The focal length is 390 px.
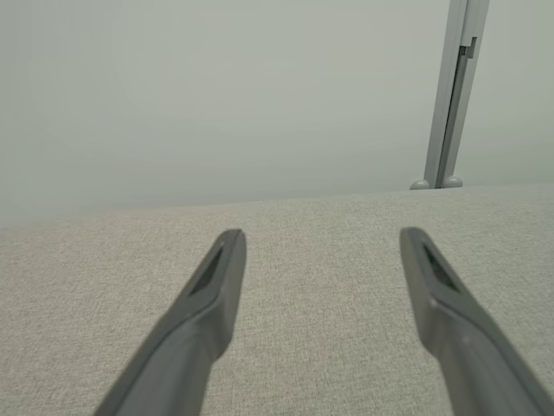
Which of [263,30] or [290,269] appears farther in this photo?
[263,30]

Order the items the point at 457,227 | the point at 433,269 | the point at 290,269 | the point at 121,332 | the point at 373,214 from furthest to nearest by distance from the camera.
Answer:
the point at 373,214, the point at 457,227, the point at 290,269, the point at 121,332, the point at 433,269

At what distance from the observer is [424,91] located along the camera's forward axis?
656mm

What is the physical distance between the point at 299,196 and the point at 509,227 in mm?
438

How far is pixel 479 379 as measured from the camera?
0.196ft

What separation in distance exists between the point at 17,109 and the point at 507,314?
0.73 m

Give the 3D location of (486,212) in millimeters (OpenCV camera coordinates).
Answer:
(219, 5, 382)

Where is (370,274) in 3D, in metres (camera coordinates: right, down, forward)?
(0.074, 0.053, 0.302)

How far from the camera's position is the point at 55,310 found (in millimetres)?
306

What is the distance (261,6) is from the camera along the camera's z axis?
23.23 inches

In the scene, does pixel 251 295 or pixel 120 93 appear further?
pixel 120 93

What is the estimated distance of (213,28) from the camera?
0.60m

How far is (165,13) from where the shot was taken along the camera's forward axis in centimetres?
59.5

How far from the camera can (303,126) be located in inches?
26.87

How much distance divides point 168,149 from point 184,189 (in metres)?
0.08

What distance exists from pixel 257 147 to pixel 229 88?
0.362ft

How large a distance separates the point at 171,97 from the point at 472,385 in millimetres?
660

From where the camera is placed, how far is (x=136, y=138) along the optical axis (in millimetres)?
688

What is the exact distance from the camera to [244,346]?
25.3cm

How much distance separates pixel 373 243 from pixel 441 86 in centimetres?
44.7

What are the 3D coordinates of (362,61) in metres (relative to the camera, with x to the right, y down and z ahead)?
(0.140, -0.242, 0.630)

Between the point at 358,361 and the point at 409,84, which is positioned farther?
the point at 409,84

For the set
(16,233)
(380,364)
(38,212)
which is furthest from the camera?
(38,212)
